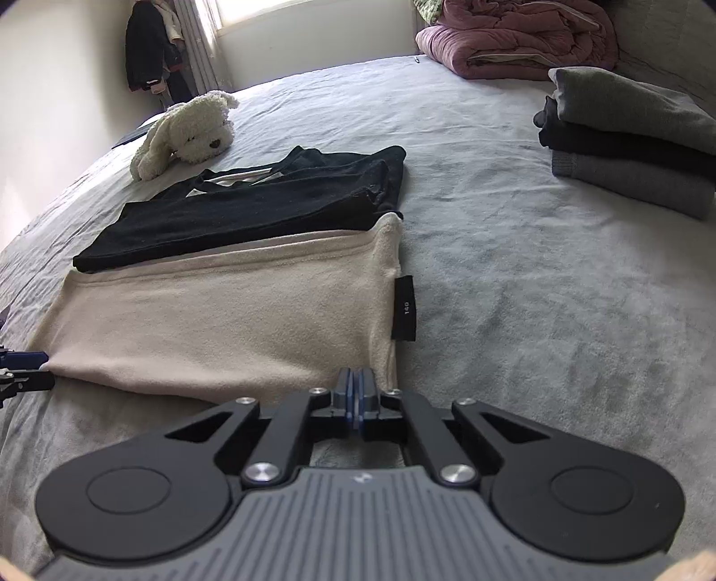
**Can the camera see the bed right now?**
yes

**Find the beige garment. Give the pixel, then the depth in cm. If something is missing from the image, reply can't see it.**
(x=233, y=322), 20.2 centimeters

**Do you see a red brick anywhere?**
no

**How far into the scene is the spot at (x=463, y=31), counting from the camera (cm)? Reply in plain English.**
62.5 centimeters or so.

